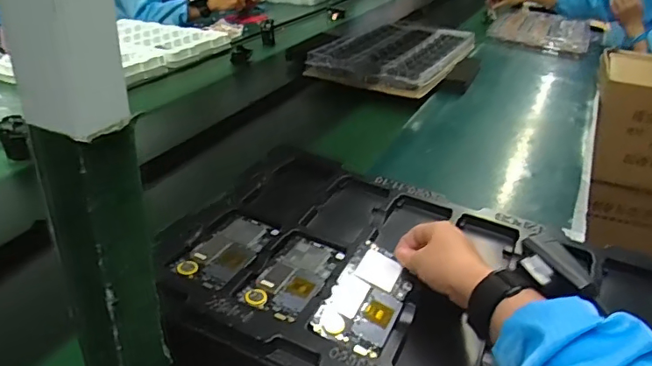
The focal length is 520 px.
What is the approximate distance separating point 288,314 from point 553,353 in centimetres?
24.1

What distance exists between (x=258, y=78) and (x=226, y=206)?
940mm

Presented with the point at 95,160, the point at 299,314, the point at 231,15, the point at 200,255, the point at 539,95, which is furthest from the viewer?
the point at 231,15

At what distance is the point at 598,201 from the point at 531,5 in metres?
0.887

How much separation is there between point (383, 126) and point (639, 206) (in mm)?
841

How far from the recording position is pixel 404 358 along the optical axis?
1.611 ft

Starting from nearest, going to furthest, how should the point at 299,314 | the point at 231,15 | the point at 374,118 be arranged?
the point at 299,314, the point at 374,118, the point at 231,15

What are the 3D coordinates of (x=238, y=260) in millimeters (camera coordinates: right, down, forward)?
(-94, 83, 557)

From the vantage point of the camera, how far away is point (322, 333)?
1.555ft

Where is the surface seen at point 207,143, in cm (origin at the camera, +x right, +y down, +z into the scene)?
(-22.5, -7.6, 98.3)

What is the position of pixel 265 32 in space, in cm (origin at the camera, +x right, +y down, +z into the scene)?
(-18.8, -47.0, 162.4)

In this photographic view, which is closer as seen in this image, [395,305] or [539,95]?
[395,305]

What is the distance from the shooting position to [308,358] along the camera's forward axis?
45.6cm

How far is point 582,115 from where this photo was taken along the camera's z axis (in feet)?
3.946

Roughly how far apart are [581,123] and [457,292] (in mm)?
886

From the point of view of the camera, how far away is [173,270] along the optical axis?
53.3 centimetres

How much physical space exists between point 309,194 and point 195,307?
0.819ft

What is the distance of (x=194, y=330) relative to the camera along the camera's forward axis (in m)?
0.489

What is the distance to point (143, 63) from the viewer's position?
4.114 feet

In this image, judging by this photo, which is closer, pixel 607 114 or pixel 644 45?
pixel 607 114

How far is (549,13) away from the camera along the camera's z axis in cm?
196.6

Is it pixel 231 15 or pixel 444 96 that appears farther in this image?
pixel 231 15

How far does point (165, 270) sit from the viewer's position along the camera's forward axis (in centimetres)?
52.9
